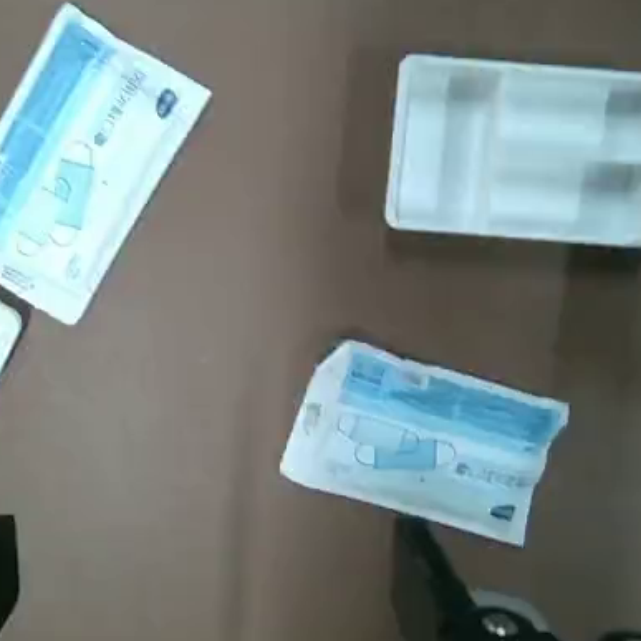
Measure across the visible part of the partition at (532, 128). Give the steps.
Real size: about 14.8 cm
Endpoints: (524, 239), (538, 65)
Apparent size = sqrt((538 - 524)^2 + (239 - 65)^2) = 175 px
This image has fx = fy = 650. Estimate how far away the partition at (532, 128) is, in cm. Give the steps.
Distance = focal length * real size / apparent size = 650 * 14.8 / 175 = 55.0 cm
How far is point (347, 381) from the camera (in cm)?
59.2
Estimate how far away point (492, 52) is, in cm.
56.5
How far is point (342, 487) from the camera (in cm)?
61.0
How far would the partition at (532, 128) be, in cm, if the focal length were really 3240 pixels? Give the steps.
Distance = focal length * real size / apparent size = 3240 * 14.8 / 175 = 274.0 cm
